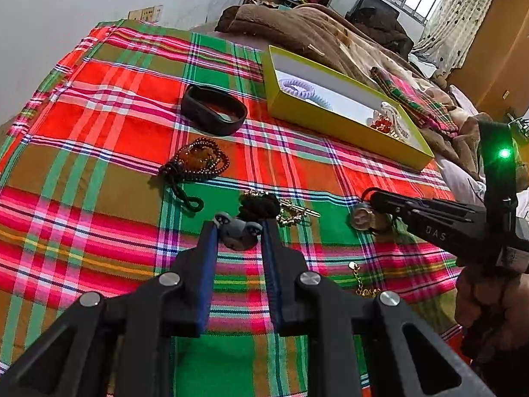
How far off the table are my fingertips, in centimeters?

3.8 cm.

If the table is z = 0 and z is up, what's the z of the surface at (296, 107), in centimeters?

2.2 cm.

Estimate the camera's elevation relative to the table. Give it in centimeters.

14.9 cm.

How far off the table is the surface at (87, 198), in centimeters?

0.0 cm.

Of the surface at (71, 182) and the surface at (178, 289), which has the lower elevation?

The surface at (71, 182).

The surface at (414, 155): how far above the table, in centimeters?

2.4 cm.

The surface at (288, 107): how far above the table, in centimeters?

1.9 cm.

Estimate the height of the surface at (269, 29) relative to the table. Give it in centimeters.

1.6 cm.

